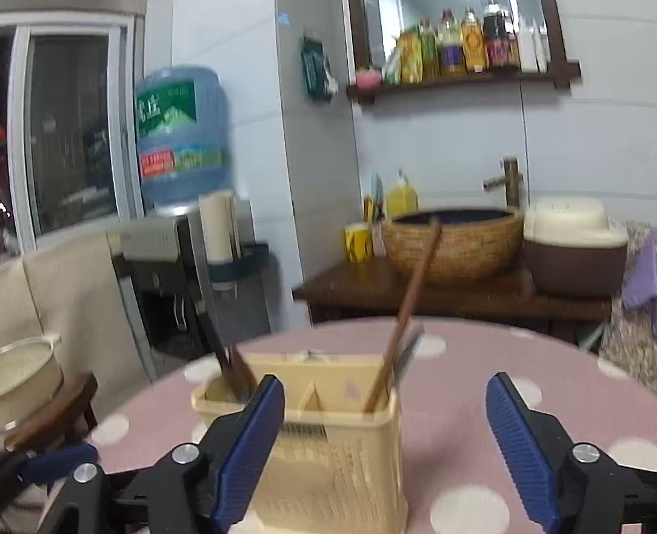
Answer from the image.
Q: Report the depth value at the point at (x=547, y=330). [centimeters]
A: approx. 71.7 cm
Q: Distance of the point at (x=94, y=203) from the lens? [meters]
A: approx. 1.029 m
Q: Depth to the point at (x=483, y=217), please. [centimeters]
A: approx. 101.7 cm
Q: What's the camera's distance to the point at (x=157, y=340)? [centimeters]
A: approx. 110.3 cm
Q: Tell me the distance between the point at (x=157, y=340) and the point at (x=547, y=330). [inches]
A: approx. 44.0 in
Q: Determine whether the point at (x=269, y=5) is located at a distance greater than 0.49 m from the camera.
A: yes
